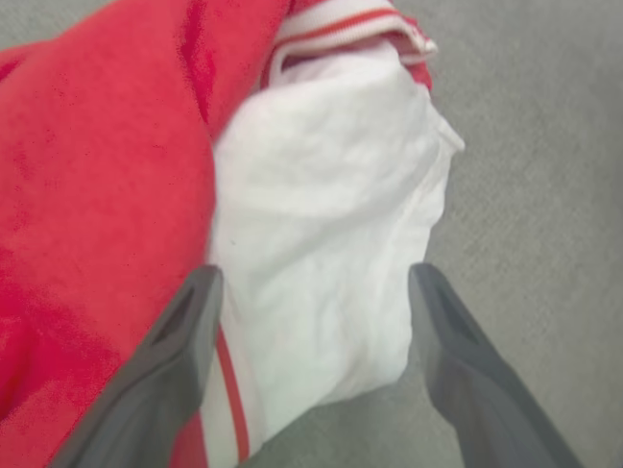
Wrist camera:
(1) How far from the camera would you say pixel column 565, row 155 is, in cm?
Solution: 22.6 cm
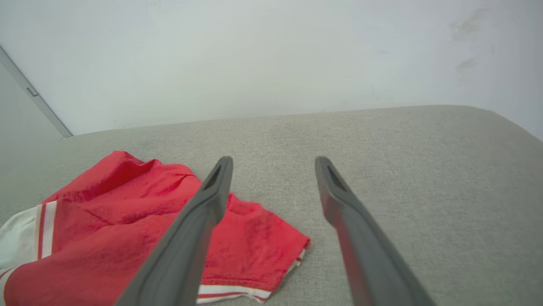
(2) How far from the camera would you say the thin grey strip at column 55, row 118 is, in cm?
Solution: 80.2 cm
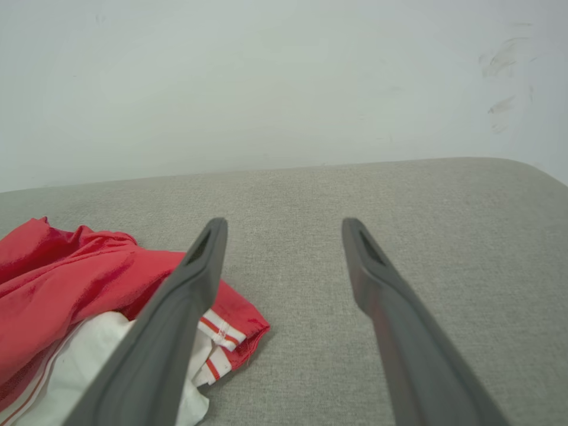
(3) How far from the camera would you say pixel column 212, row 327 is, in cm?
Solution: 19.4 cm
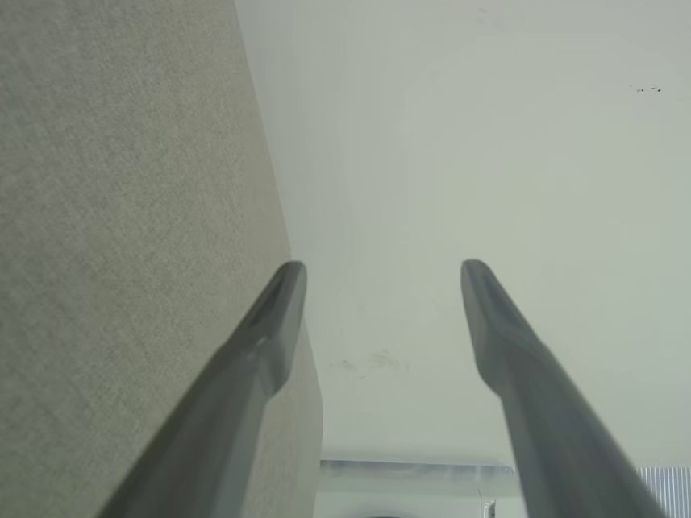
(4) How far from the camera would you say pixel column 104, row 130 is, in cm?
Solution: 18.3 cm
